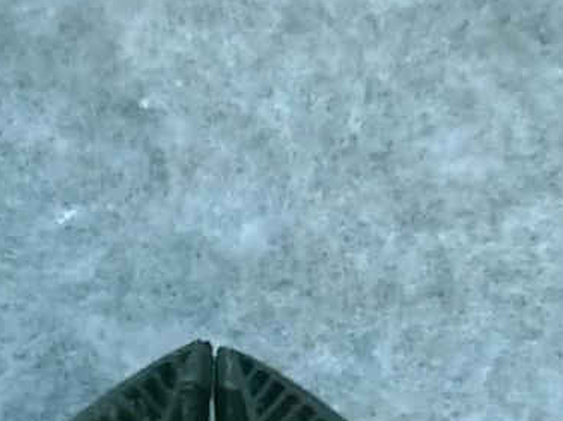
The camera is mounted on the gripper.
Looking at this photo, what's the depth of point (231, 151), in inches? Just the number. 6
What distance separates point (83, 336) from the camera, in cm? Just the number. 14
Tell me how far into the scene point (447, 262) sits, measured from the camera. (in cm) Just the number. 13
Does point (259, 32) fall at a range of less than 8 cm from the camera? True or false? False
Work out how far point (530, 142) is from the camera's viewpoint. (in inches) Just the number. 5
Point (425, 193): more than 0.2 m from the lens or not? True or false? False
